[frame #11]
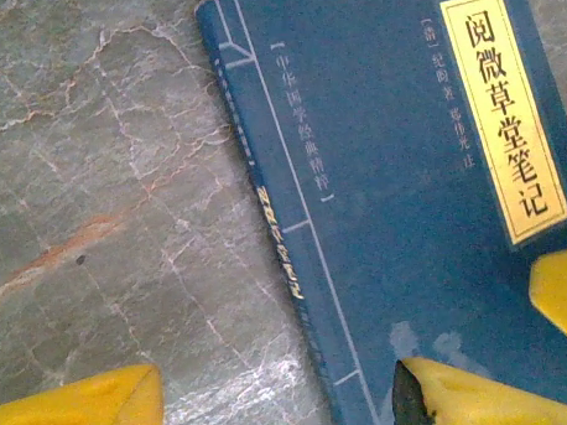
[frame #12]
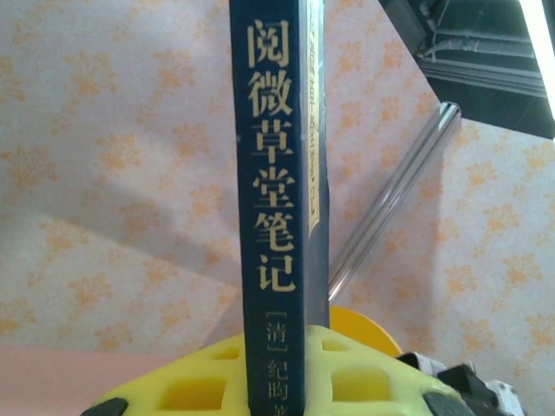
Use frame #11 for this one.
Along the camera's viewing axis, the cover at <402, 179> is 16.0 cm out.
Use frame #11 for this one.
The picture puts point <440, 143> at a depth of 16.8 cm.
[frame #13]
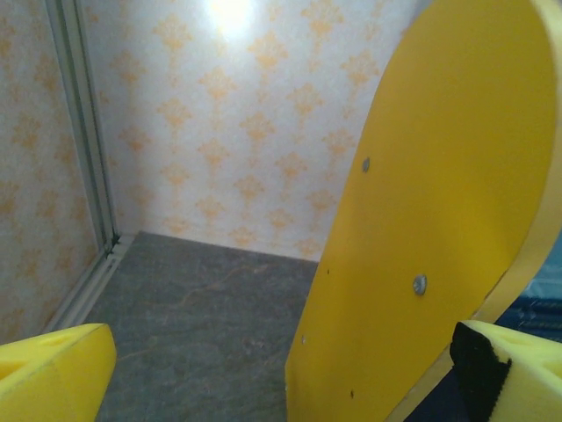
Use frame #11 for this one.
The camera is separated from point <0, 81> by 11.4 cm.
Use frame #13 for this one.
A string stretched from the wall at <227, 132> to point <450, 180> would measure 47.4 cm.
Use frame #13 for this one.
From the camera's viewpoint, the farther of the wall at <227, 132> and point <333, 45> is the wall at <227, 132>.
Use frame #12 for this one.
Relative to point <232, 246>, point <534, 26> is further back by 121.4 cm.
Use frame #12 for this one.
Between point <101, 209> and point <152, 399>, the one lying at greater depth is point <101, 209>.
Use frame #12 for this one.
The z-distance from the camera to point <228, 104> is 53.7 cm.
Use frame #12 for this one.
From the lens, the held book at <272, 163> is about 5.4 cm away.
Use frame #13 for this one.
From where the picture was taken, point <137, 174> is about 66.2 cm away.
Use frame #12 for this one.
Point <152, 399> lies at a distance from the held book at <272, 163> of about 4.3 cm.
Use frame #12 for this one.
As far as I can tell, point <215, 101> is 52.5 cm from the camera.
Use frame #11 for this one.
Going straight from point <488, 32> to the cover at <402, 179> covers 7.0 cm.
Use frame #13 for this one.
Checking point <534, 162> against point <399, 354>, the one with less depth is point <534, 162>.
